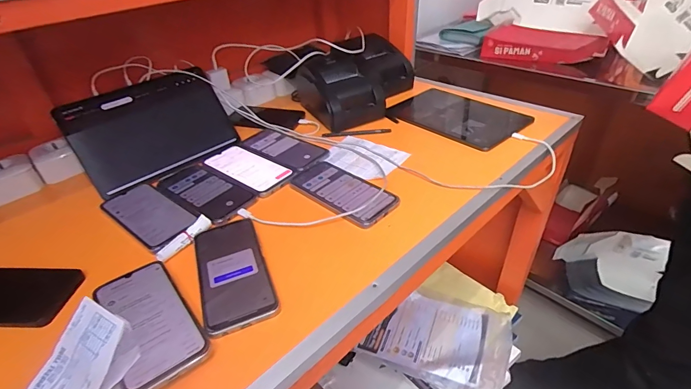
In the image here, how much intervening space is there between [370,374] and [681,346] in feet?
2.14

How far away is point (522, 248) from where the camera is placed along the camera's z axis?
36.51 inches

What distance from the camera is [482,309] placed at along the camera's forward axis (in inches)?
38.10

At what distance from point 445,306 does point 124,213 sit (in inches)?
30.74

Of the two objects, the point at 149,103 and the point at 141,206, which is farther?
the point at 149,103

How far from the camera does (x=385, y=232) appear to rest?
0.51 meters

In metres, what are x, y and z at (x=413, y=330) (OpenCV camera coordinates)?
(0.172, 0.344, 0.955)

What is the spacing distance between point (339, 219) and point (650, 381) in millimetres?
749

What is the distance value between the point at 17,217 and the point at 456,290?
96.6cm

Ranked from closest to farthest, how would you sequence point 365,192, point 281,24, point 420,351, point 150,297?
1. point 150,297
2. point 365,192
3. point 420,351
4. point 281,24

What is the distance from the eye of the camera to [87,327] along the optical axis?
0.35 m

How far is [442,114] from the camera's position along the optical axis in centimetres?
76.7

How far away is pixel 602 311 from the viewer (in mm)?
1246

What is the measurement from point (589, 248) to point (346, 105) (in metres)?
0.99

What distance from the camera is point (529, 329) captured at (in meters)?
1.47

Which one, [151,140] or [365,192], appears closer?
[365,192]

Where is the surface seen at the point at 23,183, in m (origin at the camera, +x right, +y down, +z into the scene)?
(-0.552, -0.018, 0.643)

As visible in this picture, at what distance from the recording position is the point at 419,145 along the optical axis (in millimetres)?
710

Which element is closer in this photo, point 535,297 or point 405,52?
point 405,52

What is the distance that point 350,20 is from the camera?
109.9 centimetres

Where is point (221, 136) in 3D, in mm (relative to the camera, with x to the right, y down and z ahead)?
(-267, -126, 811)

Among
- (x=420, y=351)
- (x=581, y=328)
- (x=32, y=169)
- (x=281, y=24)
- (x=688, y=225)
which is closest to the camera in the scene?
(x=32, y=169)

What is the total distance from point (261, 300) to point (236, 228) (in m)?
0.14
